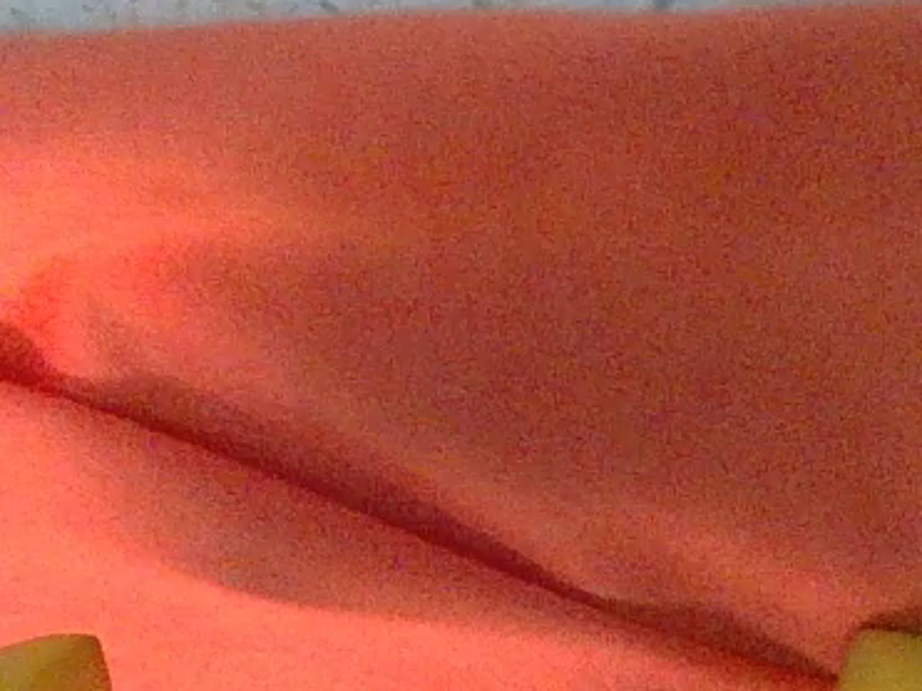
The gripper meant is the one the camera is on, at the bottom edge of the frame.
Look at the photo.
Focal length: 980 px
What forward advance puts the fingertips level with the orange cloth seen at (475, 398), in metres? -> about 0.015 m
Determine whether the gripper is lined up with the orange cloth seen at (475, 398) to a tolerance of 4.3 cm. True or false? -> true
